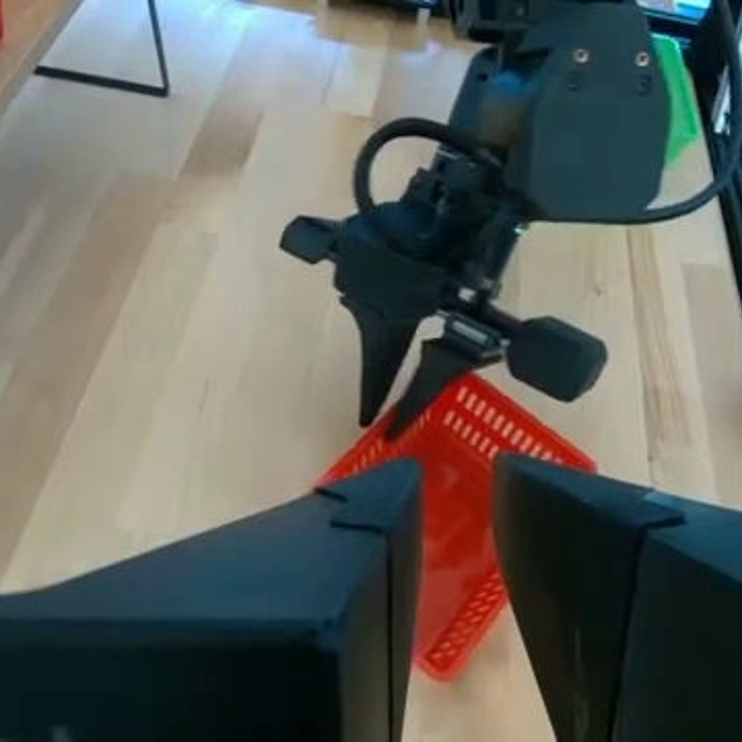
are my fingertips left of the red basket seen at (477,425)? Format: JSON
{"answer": true}

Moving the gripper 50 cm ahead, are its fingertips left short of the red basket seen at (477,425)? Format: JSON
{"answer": false}

